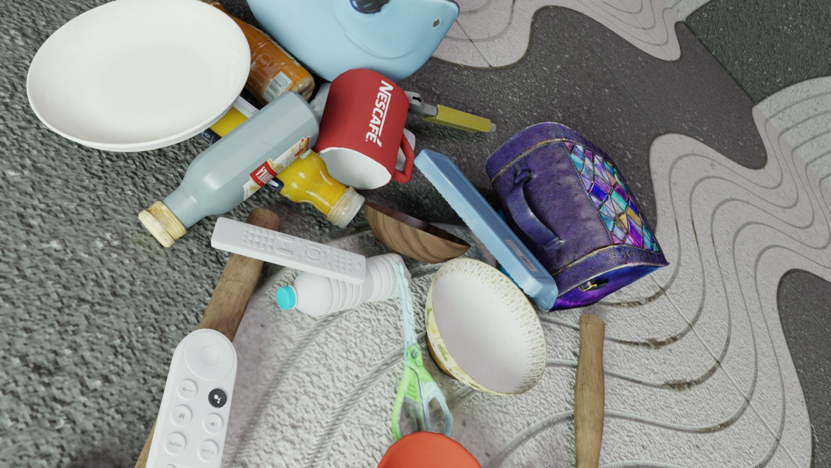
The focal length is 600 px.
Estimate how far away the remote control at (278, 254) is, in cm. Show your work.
Edges: (213, 231), (366, 271)
Actual size across the line of sight ≈ 13.3 cm
Apparent size = √((366 − 213)² + (271 − 231)²) = 158 px
Distance from the camera = focal length × actual size ÷ apparent size = 600 × 13.3 ÷ 158 = 50.5 cm
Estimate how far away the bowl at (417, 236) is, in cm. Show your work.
Edges: (364, 205), (470, 248)
Actual size across the line of sight ≈ 11.9 cm
Apparent size = √((470 − 364)² + (248 − 205)²) = 114 px
Distance from the camera = focal length × actual size ÷ apparent size = 600 × 11.9 ÷ 114 = 62.6 cm
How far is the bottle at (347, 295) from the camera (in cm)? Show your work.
Edges: (277, 303), (409, 273)
Actual size across the line of sight ≈ 12.5 cm
Apparent size = √((409 − 277)² + (303 − 273)²) = 135 px
Distance from the camera = focal length × actual size ÷ apparent size = 600 × 12.5 ÷ 135 = 55.6 cm
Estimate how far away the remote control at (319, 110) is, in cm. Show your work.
Edges: (320, 87), (416, 148)
Actual size across the line of sight ≈ 13.6 cm
Apparent size = √((416 − 320)² + (148 − 87)²) = 114 px
Distance from the camera = focal length × actual size ÷ apparent size = 600 × 13.6 ÷ 114 = 71.6 cm
